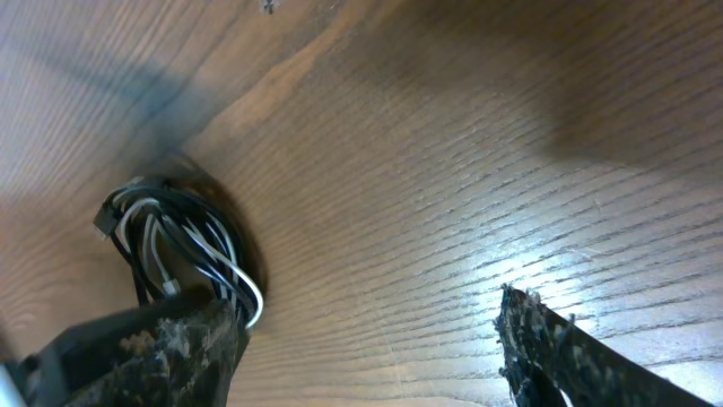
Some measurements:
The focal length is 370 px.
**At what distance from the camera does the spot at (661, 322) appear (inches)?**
5.1 in.

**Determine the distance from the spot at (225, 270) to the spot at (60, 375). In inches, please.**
3.7 in.

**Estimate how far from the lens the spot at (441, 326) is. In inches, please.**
6.9 in.

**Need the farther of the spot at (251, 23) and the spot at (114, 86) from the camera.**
The spot at (114, 86).

